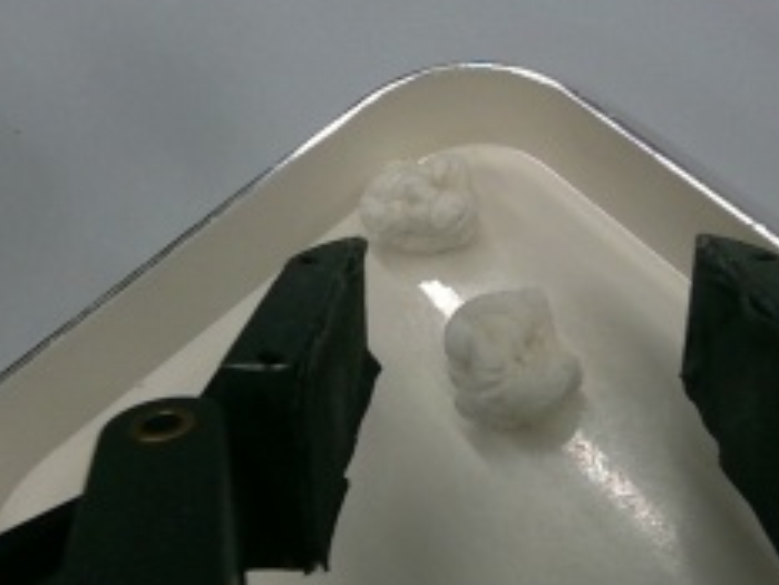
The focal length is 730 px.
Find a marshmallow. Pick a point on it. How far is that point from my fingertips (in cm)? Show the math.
Where the fingertips would meet: at (524, 285), depth ~ 11.2 cm
Marshmallow: at (513, 356), depth ~ 11.3 cm
Ahead = object depth - fingertip depth = 11.3 - 11.2 = 0.1 cm
Right of the fingertips ~ -0.2 cm
Down from the fingertips ~ 1.1 cm
Distance = sqrt(ahead**2 + right**2 + down**2) = sqrt(0.1**2 + (-0.2)**2 + 1.1**2) = 1.1 cm
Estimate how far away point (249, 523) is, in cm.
7.2
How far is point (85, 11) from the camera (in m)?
0.213
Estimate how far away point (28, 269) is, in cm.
16.7
